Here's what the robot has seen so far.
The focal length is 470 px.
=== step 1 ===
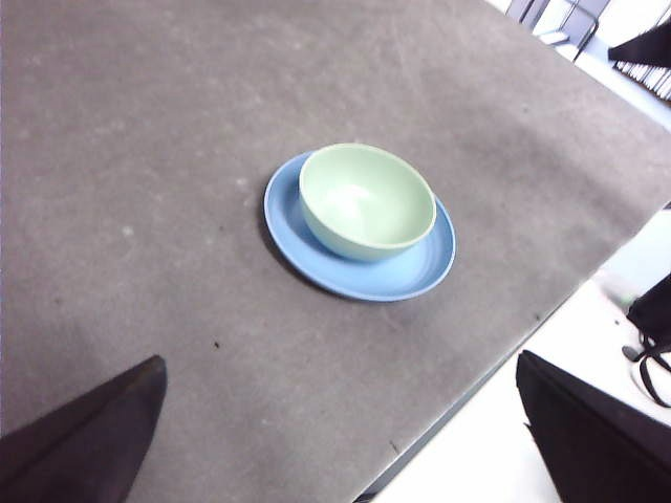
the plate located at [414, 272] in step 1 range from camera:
0.47 m
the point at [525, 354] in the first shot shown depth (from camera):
0.12 m
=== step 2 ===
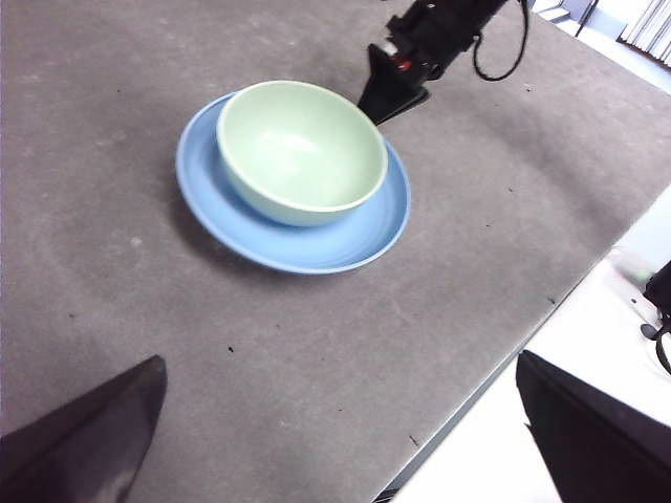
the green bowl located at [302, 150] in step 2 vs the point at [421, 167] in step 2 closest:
The green bowl located at [302, 150] in step 2
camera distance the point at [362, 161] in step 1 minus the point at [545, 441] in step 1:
0.40 m
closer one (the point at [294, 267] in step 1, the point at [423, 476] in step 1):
The point at [423, 476] in step 1
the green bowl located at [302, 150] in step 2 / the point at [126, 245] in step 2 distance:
0.19 m
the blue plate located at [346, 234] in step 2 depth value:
0.45 m
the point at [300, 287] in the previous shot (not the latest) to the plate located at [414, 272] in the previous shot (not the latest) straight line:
0.12 m
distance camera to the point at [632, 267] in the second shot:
0.54 m
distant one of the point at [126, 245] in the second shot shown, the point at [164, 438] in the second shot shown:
The point at [126, 245] in the second shot shown
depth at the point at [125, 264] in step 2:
0.40 m
